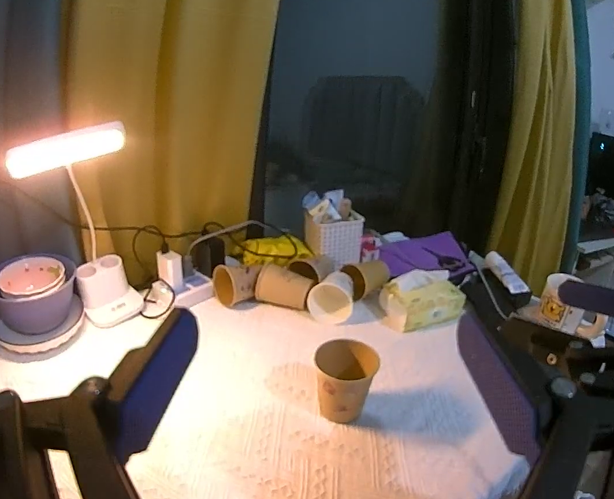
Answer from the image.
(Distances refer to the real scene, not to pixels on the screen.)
How far is the spot at (97, 367) away from the spot at (134, 461)?
roughly 171 millimeters

Can you tell if the spot at (606, 220) is closer to the camera than the spot at (84, 298)? Write 1 for yes and 0 for no.
0

Could you estimate how far the spot at (97, 367) is from the camera?
I'd estimate 412 millimeters.

Work out how far the spot at (512, 86) is from the camera's viewpoint.
985 millimeters from the camera.

Pick the nearer of the spot at (580, 250) and the spot at (134, 461).
It's the spot at (134, 461).

The spot at (473, 180) is how far from the camera?
1166 millimeters.

